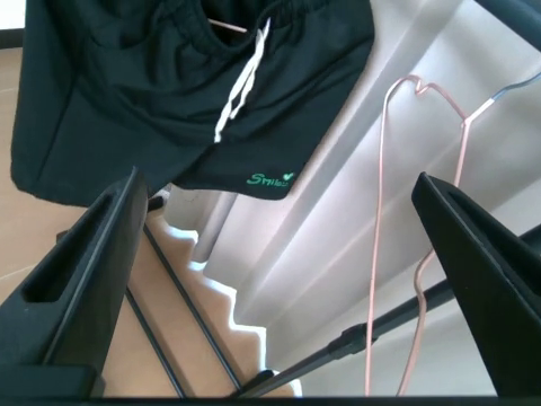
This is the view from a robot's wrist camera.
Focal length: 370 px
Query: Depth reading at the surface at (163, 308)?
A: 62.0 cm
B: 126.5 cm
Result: B: 126.5 cm
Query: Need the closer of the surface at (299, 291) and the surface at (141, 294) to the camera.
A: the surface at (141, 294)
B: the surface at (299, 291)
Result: B: the surface at (299, 291)
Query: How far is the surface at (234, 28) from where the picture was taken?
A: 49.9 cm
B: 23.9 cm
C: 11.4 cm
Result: A: 49.9 cm
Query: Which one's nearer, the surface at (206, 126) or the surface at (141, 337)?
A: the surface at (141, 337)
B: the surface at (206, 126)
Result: B: the surface at (206, 126)
